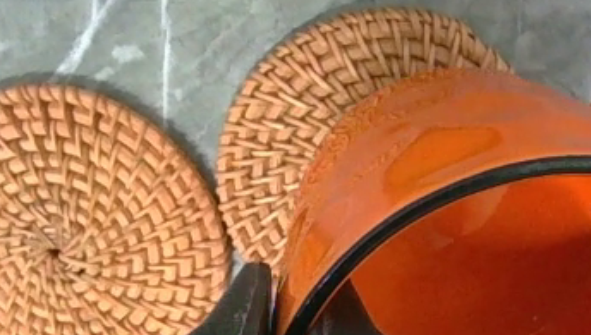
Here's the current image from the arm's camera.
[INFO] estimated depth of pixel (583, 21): 19.9 centimeters
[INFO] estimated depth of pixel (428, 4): 20.4 centimeters
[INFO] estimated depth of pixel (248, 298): 11.9 centimeters
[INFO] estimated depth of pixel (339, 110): 21.0 centimeters
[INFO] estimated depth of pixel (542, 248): 17.6 centimeters
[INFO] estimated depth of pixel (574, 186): 17.4 centimeters
